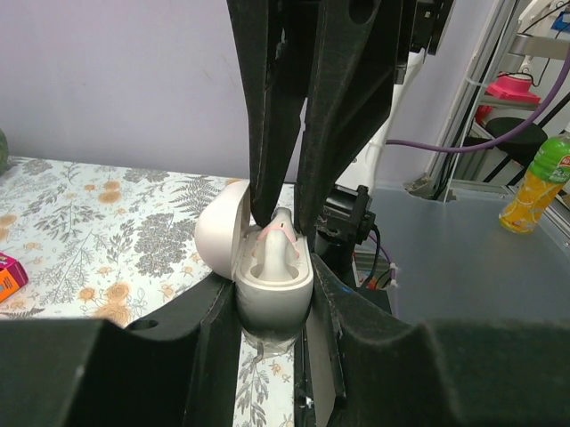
Camera distance of pixel (141, 297)?
Answer: Approximately 18.5 inches
depth of pixel (282, 167)
Answer: Approximately 5.9 inches
Determine the distance from pixel (141, 297) to pixel (533, 178).
Answer: Approximately 27.2 inches
Where along the depth axis is pixel (118, 310), counting from the camera?
Answer: Approximately 17.7 inches
How far from the camera would you say pixel (252, 26) is?
Answer: Approximately 4.8 inches
pixel (566, 116) or pixel (533, 178) nearer to camera
Answer: Pixel (533, 178)
How far from the camera would you say pixel (323, 23) is?
Answer: Approximately 4.5 inches
Pixel (118, 310) to pixel (282, 167), how far?
Answer: Approximately 15.5 inches
